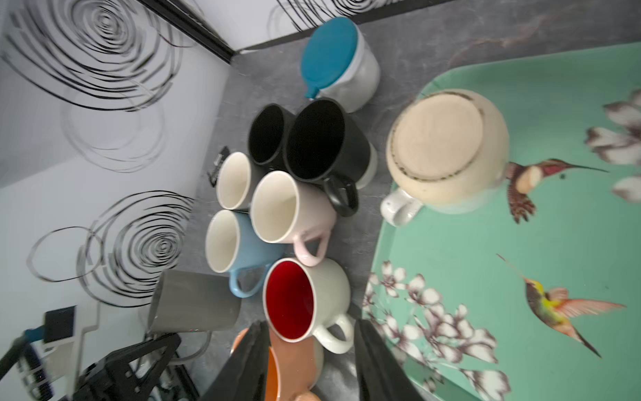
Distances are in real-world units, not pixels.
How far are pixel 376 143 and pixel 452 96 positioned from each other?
0.474 ft

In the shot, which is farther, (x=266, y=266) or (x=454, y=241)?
(x=266, y=266)

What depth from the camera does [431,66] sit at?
11.47 inches

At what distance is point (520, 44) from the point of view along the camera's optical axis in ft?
0.794

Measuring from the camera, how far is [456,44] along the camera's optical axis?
10.96 inches

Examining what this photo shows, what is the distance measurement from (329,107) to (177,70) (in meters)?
0.540

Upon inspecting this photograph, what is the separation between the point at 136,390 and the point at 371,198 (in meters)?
0.369

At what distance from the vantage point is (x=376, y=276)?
0.277 metres

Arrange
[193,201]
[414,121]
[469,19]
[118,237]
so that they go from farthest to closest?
[193,201] → [118,237] → [469,19] → [414,121]

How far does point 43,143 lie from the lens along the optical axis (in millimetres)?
439

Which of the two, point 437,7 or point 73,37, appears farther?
point 73,37

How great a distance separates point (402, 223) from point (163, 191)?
24.93 inches

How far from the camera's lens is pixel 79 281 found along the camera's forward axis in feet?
1.728

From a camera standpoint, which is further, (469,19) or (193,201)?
(193,201)

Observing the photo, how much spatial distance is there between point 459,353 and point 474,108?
0.686 feet

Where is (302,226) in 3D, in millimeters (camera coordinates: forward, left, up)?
(259, 21, -27)

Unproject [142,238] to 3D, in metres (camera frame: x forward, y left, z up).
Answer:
(0.606, 0.483, -0.097)

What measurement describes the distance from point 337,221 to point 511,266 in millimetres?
194

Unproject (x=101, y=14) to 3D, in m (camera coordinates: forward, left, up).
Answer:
(0.460, 0.457, 0.363)

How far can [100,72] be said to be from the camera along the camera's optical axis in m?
0.477

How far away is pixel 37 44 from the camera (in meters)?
0.408

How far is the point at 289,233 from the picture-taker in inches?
9.93

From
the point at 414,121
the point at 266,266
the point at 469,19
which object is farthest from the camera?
the point at 266,266
